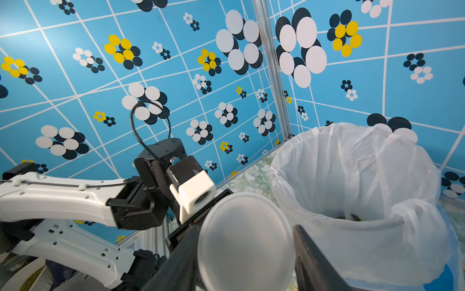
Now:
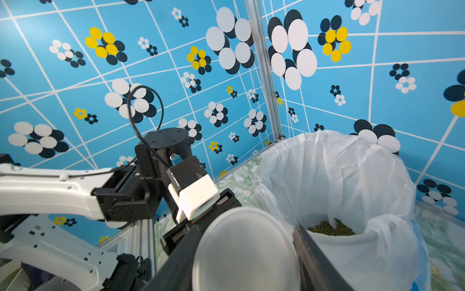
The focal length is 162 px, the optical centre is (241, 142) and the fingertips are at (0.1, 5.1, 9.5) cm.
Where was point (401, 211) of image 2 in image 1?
[426, 196]
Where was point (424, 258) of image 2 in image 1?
[454, 242]
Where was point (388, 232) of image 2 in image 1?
[415, 216]
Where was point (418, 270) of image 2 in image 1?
[450, 252]
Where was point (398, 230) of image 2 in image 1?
[425, 213]
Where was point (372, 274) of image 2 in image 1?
[399, 260]
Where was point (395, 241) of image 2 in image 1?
[423, 225]
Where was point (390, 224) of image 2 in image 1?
[416, 208]
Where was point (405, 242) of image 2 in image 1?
[434, 226]
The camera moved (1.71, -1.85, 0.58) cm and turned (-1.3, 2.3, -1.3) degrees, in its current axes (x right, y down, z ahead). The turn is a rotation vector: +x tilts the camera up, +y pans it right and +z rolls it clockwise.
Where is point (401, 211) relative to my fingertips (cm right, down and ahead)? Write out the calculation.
Match in image 1: (426, 196)
Lens distortion: small
Corrected for the turn = (426, 196) rotated by (1.3, -2.3, 1.3) degrees = (409, 194)
Parallax in y = 194 - 211 = -17 px
Pixels from centre = 194 - 142 = 52 px
Depth = (focal length * move down - pixels from centre * move ahead) / parallax = (162 * (-1.85) - 52 * 0.58) / (-17) = (-299.7 - 30.16) / (-17) = -329.86 / (-17) = 19.4 cm
Right of the camera ~ 19.1 cm
Down from the camera ~ 7.8 cm
From the fingertips = (right, down, depth) - fingertips = (19.1, 7.8, 19.4) - (0.1, 5.1, 9.5) = (19.0, 2.7, 9.9) cm
If I closed now, would that point be between the fingertips? no
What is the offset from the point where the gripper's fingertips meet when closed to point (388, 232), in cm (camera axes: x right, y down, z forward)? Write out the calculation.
Match in image 1: (415, 216)
Lens distortion: small, but non-square pixels can throw off triangulation
Depth ~ 18.6 cm
Right of the camera ~ 16.8 cm
Down from the camera ~ 9.7 cm
From the fingertips = (right, down, depth) - fingertips = (16.8, 9.7, 18.6) - (0.1, 5.1, 9.5) = (16.7, 4.6, 9.1) cm
If I closed now, would that point be between the fingertips? no
